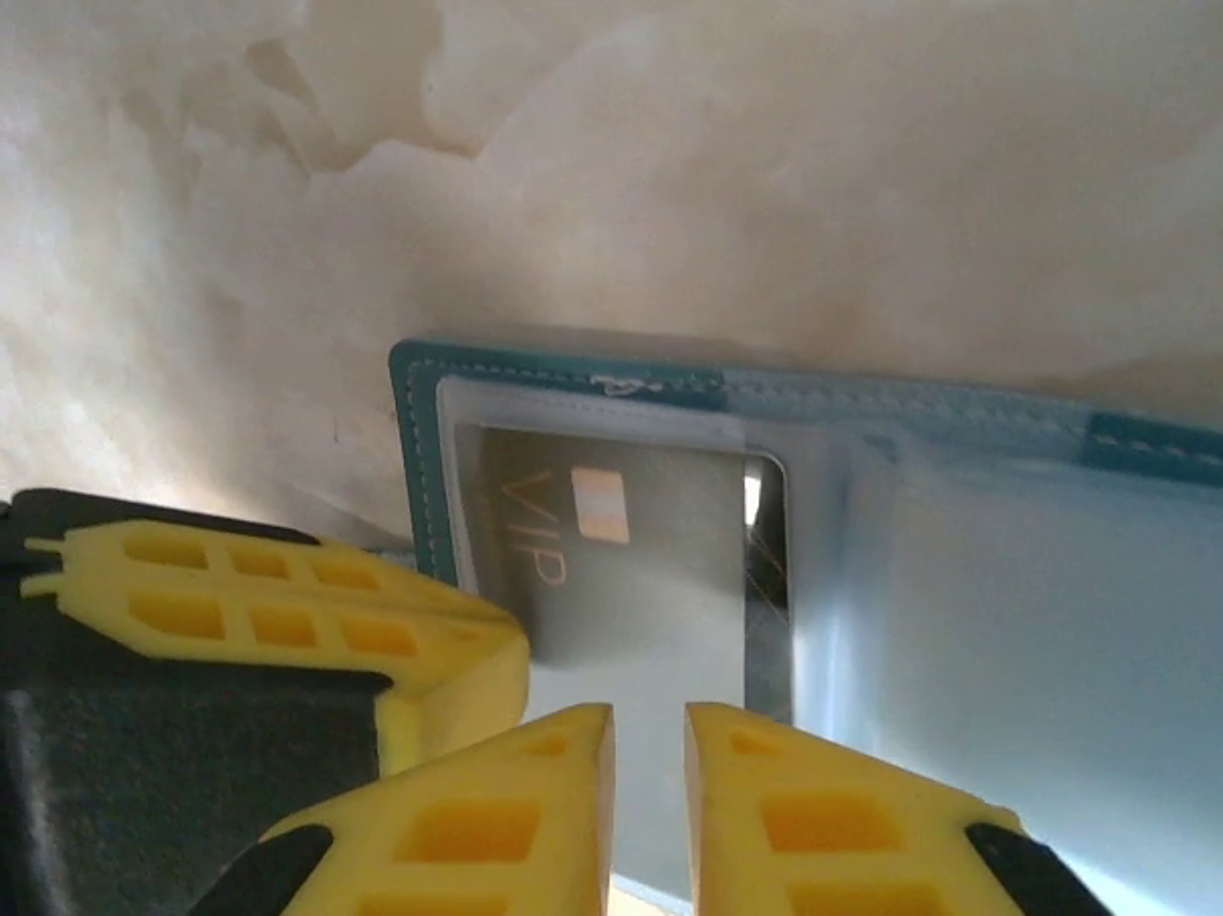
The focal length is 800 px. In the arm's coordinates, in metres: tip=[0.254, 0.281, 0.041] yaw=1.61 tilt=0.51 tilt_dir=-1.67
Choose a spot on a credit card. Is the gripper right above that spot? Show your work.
Credit card: at (626, 553)
Spot straight below the gripper: (728, 637)
Offset right in the picture ~ -0.017 m
Offset up in the picture ~ 0.009 m
Picture right, in the arm's axes = (cos(yaw), sin(yaw)) = (cos(1.61), sin(1.61)) = (-0.039, 0.999)
Picture up, in the arm's axes = (-sin(yaw), cos(yaw)) = (-0.999, -0.039)
Move = offset right * picture right + offset up * picture up = -0.017 * (-0.039, 0.999) + 0.009 * (-0.999, -0.039) = (-0.008, -0.017) m
Goal = tip + move = (0.254, 0.281) + (-0.008, -0.017) = (0.246, 0.264) m
Length of the move = sqrt((-0.008)**2 + (-0.017)**2) = 0.019 m
Lined up (within 0.02 m)? 0.019 < 0.02, so yes
